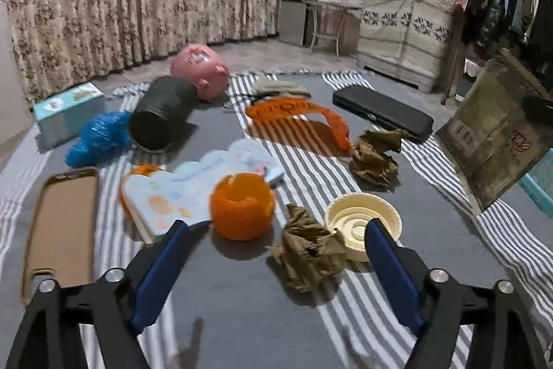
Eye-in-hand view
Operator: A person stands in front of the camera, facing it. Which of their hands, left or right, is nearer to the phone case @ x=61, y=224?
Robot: right
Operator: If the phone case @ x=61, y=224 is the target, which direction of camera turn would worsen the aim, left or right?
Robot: right
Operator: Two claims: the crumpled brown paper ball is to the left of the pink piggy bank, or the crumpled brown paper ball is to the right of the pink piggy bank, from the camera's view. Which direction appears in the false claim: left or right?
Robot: left
